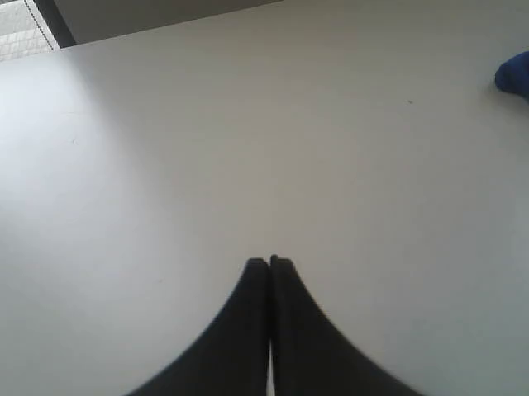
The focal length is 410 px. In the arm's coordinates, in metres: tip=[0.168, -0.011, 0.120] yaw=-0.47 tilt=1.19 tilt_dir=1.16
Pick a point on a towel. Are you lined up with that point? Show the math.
Towel: pixel (515, 76)
Going straight down, the gripper lands: below the image
Error right in the image ≈ 0.200 m
Error up in the image ≈ 0.249 m
Image right, in the arm's axes = (cos(yaw), sin(yaw)) = (cos(-0.47), sin(-0.47)) = (0.892, -0.453)
Image up, in the arm's axes = (-sin(yaw), cos(yaw)) = (0.453, 0.892)
Move = error right × image right + error up × image up = 0.200 × (0.892, -0.453) + 0.249 × (0.453, 0.892) = (0.291, 0.132) m
Target = tip + move = (0.168, -0.011) + (0.291, 0.132) = (0.459, 0.121) m
Distance to move = √(0.291² + 0.132²) = 0.320 m
Lined up (within 0.02 m)? 0.320 ≥ 0.02, so no
